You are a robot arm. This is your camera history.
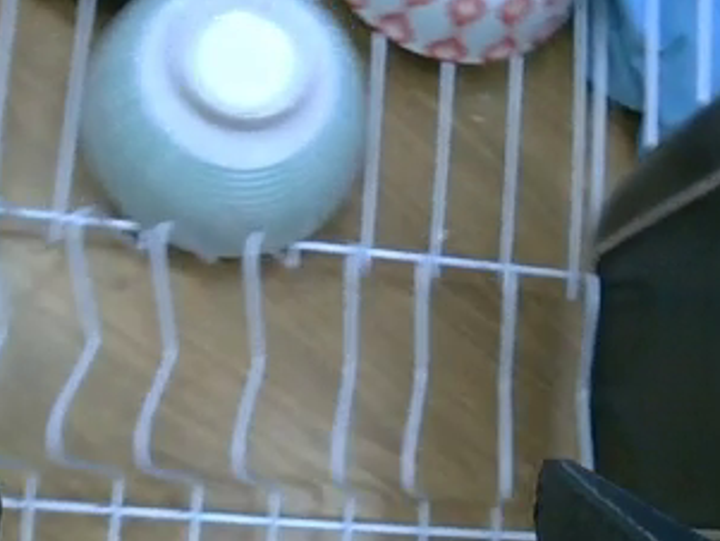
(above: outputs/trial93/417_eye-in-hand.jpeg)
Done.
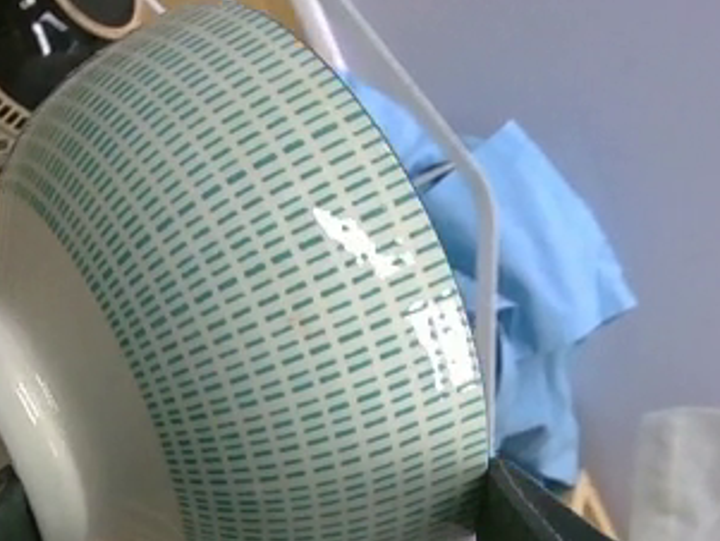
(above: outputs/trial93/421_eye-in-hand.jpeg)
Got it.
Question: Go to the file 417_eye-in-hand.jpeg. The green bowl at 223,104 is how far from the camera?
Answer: 0.317m

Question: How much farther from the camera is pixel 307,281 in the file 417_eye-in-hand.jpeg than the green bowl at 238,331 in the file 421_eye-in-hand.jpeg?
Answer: 0.273m

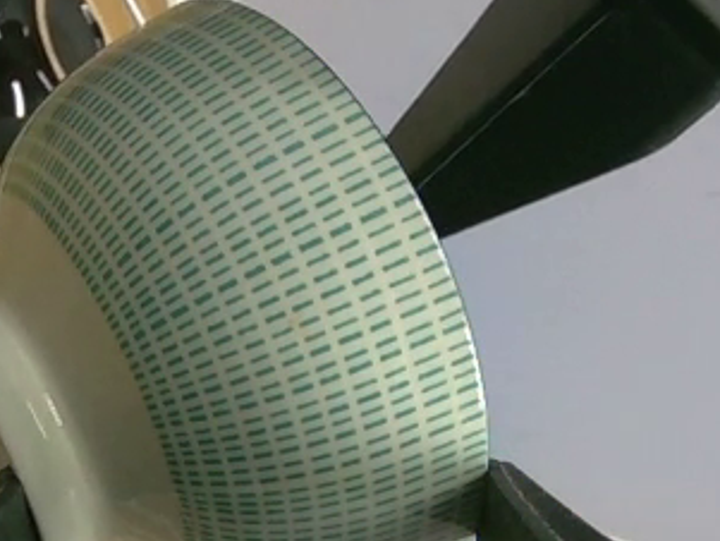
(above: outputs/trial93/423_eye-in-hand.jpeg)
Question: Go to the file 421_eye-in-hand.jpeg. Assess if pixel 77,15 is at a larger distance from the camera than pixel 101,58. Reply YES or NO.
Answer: YES

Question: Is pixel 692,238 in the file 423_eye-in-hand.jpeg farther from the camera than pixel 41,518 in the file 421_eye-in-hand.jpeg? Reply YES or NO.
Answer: YES

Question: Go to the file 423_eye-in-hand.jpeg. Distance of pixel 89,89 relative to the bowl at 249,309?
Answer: 0.043m

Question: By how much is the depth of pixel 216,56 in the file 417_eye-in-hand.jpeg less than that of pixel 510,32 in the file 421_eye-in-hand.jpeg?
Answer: 0.303m

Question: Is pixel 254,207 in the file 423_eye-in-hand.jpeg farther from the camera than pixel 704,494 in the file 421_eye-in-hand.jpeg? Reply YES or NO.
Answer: NO

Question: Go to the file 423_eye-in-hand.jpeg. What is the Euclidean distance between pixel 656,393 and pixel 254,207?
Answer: 0.606m

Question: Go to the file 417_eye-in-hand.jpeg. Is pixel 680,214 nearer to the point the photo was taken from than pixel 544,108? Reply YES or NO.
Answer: YES

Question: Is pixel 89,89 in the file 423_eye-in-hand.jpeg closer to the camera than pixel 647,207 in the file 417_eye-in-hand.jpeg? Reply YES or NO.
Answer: YES

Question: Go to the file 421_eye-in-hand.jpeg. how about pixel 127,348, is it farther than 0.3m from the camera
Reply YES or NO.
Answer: NO

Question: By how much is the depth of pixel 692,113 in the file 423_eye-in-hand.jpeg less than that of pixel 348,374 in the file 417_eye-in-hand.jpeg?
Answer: 0.256m

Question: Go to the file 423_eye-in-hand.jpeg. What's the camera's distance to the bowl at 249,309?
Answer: 0.124m

